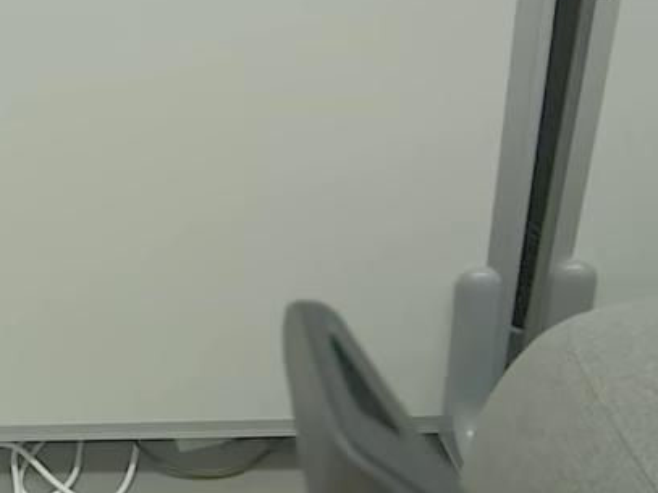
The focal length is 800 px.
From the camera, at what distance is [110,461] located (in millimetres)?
846

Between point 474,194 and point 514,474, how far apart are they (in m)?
0.33

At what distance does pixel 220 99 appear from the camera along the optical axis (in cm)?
65.8

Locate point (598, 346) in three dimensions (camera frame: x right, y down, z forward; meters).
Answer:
(0.138, 0.054, 0.461)

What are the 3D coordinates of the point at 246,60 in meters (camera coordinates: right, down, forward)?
(-0.068, -0.150, 0.648)

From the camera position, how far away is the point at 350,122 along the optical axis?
0.68 m

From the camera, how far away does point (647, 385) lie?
0.42 m

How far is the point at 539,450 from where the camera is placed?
430 mm

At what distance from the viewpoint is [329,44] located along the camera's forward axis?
65.4cm

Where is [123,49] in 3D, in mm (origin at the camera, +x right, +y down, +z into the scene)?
(-165, -160, 628)

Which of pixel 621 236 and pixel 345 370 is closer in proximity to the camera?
pixel 345 370

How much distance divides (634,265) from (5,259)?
1.866 ft

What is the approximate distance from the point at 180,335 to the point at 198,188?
0.15 meters

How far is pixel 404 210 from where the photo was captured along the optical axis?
0.72 m

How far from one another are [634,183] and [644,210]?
0.097 feet

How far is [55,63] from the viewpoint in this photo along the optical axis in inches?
24.52

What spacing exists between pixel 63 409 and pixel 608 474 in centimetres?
54.5

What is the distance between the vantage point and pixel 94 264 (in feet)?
2.30

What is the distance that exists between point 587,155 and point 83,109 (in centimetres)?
42.6
